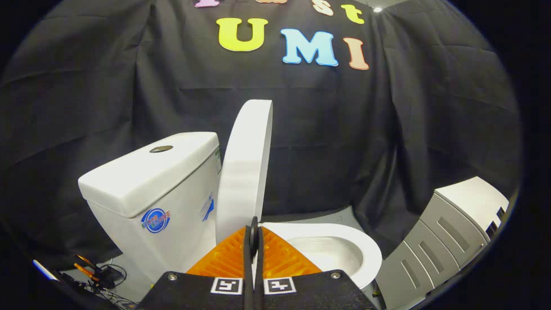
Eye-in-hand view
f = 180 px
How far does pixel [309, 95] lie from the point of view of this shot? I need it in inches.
41.4 in
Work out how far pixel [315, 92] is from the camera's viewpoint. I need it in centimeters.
105.4 cm
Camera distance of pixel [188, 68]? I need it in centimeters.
90.2 cm
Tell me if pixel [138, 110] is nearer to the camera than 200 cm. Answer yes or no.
yes
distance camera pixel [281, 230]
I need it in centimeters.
45.9 cm
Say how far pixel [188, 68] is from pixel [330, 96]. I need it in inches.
35.6 in
